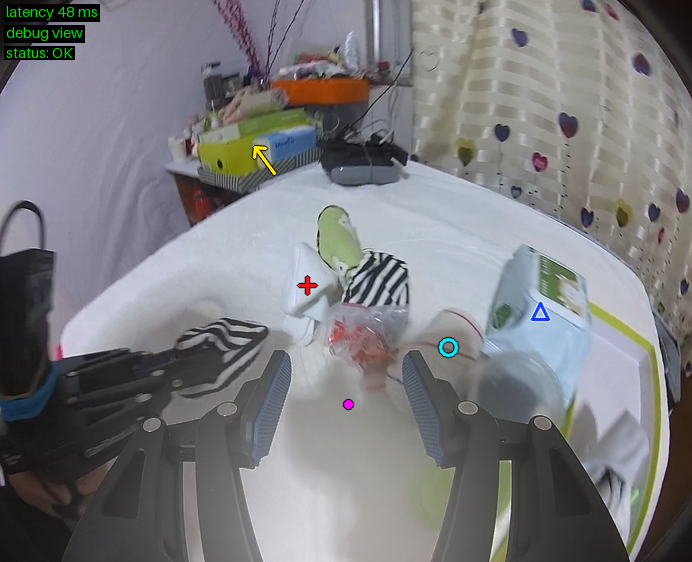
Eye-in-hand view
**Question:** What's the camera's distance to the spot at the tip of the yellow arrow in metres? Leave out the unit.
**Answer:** 0.509

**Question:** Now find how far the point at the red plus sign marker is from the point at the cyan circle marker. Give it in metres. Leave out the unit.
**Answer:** 0.112

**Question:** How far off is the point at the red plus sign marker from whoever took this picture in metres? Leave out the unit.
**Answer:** 0.202

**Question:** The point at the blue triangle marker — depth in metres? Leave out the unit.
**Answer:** 0.157

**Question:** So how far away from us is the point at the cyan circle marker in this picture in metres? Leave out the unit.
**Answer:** 0.164

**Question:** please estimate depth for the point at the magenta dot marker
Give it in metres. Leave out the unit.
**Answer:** 0.187

